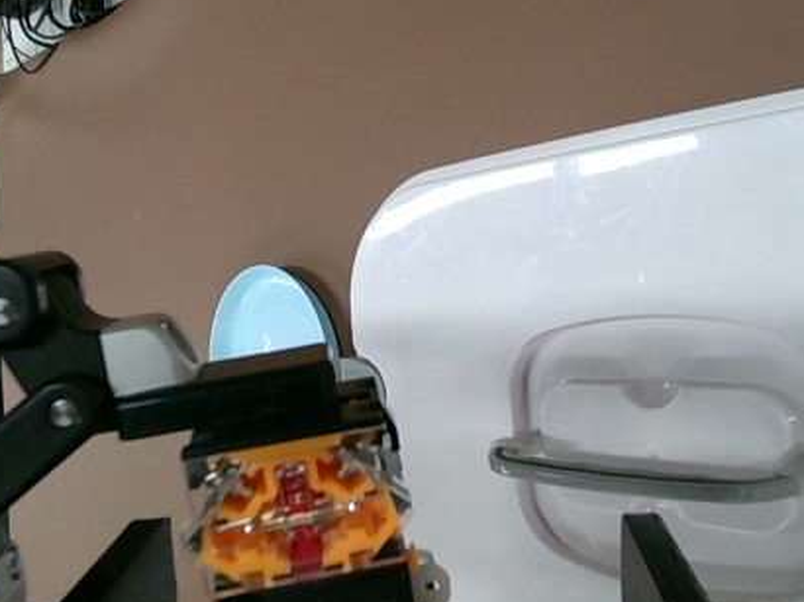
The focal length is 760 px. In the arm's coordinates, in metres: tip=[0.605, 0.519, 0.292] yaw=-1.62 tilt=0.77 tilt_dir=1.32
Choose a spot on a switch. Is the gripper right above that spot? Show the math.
Switch: at (295, 508)
Going straight down, the gripper lands at: (397, 530)
Gap right in the picture ~ -0.007 m
Gap up in the picture ~ 0.008 m
Picture right, in the arm's axes = (cos(yaw), sin(yaw)) = (cos(-1.62), sin(-1.62)) = (-0.049, -0.999)
Picture up, in the arm's axes = (-sin(yaw), cos(yaw)) = (0.999, -0.049)
Move = gap right * picture right + gap up * picture up = -0.007 * (-0.049, -0.999) + 0.008 * (0.999, -0.049) = (0.008, 0.007) m
Target = tip + move = (0.605, 0.519) + (0.008, 0.007) = (0.613, 0.526) m
Length of the move = sqrt(0.008**2 + 0.007**2) = 0.011 m
Lined up (within 0.02 m)? 0.011 < 0.02, so yes
